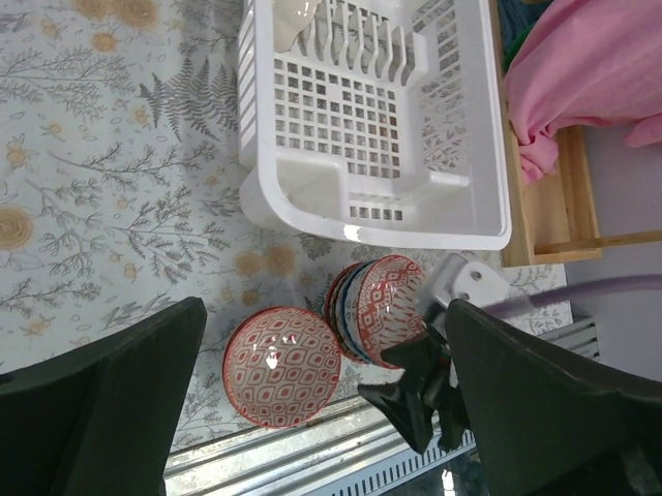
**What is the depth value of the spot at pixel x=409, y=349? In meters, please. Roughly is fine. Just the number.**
0.35

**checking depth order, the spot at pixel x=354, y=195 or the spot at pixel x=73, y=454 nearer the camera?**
spot at pixel x=73, y=454

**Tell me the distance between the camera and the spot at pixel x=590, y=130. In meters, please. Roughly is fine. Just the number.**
0.79

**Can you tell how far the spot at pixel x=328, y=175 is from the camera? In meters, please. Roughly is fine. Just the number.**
0.41

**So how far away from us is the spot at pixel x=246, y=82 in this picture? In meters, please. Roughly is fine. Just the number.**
0.42

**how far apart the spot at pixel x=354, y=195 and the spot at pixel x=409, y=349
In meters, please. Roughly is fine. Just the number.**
0.23

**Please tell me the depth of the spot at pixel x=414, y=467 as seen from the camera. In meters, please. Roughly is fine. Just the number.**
0.54

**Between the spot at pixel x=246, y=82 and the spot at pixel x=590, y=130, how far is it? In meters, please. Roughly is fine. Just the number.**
0.71

